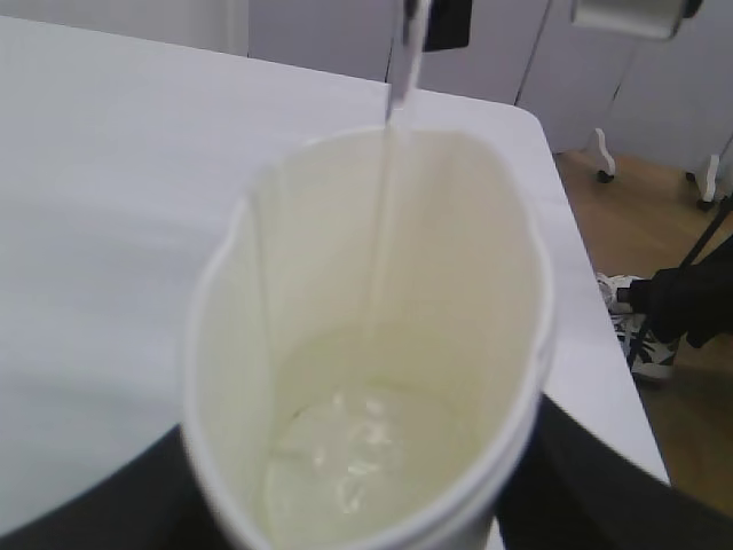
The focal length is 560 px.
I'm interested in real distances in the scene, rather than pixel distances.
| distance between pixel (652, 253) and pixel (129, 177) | 1.846 m. |
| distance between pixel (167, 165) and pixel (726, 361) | 1.455 m. |
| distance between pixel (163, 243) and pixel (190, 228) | 0.019 m. |
